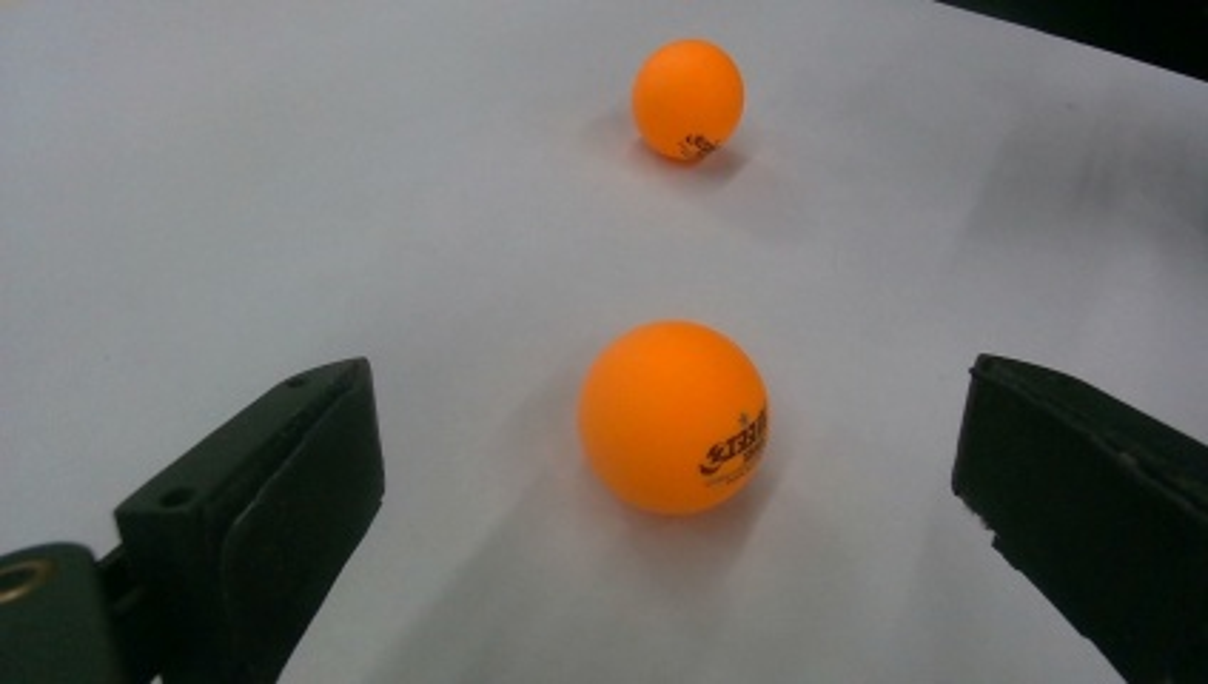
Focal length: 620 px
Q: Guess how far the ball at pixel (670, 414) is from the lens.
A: About 112 mm.
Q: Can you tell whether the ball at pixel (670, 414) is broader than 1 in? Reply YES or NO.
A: YES
